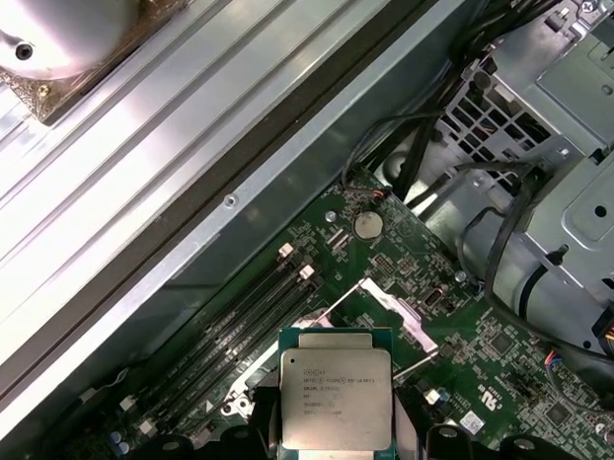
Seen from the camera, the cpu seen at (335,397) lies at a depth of 0.14 m.
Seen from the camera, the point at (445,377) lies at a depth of 0.27 m.
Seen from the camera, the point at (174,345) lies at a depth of 0.28 m.
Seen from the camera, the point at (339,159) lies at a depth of 0.25 m.
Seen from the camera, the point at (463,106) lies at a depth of 0.25 m.
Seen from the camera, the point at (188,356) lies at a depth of 0.27 m.
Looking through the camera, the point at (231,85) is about 0.32 m away.
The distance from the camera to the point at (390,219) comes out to 0.28 m.
